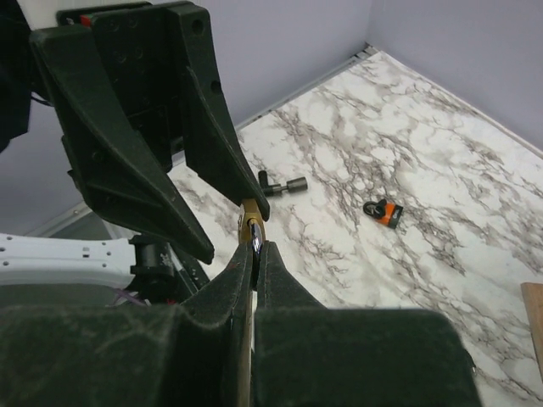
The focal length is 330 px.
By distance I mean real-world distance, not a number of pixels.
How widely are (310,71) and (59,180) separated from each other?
65.5 centimetres

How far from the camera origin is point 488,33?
0.67m

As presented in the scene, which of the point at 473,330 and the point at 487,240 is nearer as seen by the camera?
the point at 473,330

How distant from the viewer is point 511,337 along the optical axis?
0.53 meters

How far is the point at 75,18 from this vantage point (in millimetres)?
149

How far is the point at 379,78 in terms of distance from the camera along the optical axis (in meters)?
0.85

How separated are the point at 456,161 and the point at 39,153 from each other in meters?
0.83

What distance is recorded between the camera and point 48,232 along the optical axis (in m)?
0.70

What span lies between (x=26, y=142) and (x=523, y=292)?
2.952ft

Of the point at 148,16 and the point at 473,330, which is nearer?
the point at 148,16

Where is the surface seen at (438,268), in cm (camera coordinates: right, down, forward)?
(29.7, 11.4, 59.8)

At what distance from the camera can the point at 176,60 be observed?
18.5 centimetres

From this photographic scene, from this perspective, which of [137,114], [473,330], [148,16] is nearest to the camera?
[148,16]

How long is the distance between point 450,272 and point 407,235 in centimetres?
9.7

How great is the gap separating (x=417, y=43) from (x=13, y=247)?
35.86 inches

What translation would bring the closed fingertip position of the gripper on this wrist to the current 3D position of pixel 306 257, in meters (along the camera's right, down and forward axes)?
(0.068, 0.079, 0.481)

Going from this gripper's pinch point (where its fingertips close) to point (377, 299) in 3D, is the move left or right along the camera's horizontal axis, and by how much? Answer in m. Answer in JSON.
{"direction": "right", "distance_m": 0.187}

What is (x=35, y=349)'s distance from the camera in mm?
32

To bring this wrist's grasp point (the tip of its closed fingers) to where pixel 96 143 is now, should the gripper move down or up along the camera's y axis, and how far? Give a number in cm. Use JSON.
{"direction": "up", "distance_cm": 5.2}

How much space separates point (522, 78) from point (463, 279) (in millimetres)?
430

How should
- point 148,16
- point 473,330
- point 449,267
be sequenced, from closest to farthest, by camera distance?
point 148,16 → point 473,330 → point 449,267

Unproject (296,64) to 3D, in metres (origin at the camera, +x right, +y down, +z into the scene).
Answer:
(0.058, -0.358, 0.839)

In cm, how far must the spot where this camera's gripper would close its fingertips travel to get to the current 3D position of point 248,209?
3.2

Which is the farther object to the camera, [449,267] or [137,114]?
[449,267]

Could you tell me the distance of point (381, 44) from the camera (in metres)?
0.91

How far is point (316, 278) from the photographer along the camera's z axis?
608 mm

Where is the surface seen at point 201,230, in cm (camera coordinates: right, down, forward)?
(-3.7, 1.3, 17.1)
